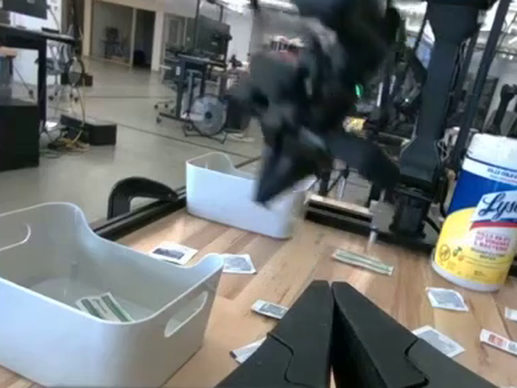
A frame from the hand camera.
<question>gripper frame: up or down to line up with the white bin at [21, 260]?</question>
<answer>Down</answer>
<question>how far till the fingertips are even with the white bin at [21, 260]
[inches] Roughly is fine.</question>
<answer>10 in</answer>
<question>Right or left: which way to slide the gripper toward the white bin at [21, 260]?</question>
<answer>Left</answer>
